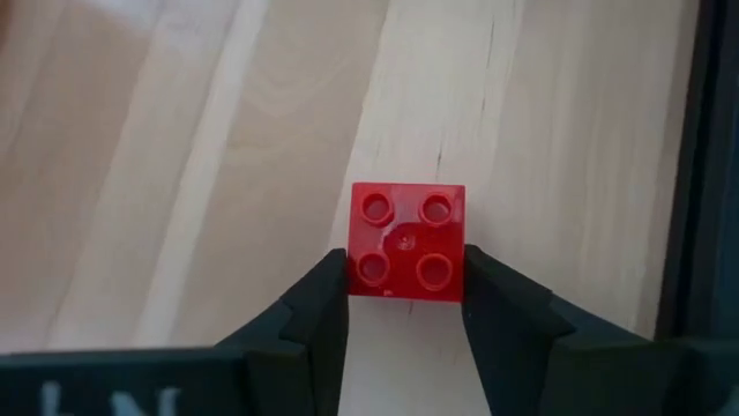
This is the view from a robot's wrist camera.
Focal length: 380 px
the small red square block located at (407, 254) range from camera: 102 mm
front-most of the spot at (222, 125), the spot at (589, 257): the spot at (589, 257)
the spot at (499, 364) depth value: 79 mm
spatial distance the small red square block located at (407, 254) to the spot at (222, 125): 84 mm
